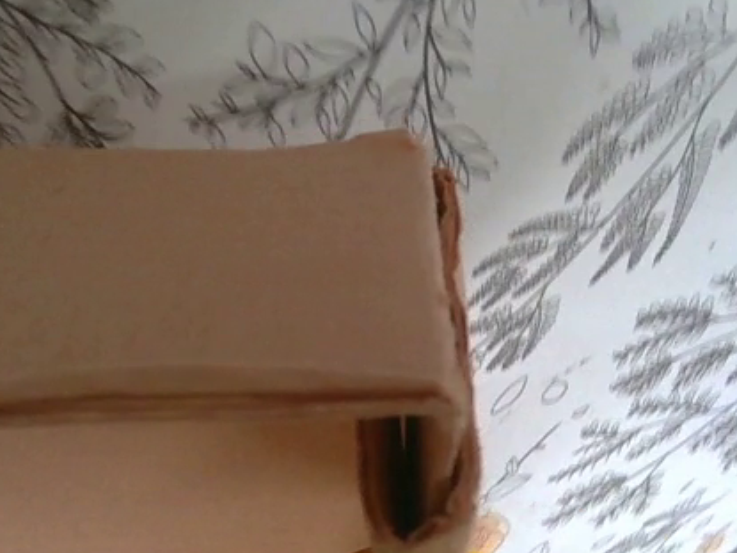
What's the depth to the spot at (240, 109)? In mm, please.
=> Roughly 100 mm
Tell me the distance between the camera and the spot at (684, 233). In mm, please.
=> Roughly 134 mm
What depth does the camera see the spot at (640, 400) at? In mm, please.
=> Roughly 162 mm
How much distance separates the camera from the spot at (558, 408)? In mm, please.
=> Roughly 156 mm
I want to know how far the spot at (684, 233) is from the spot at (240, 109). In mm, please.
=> Roughly 89 mm
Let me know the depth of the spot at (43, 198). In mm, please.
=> Roughly 67 mm
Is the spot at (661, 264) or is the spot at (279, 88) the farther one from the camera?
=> The spot at (661, 264)
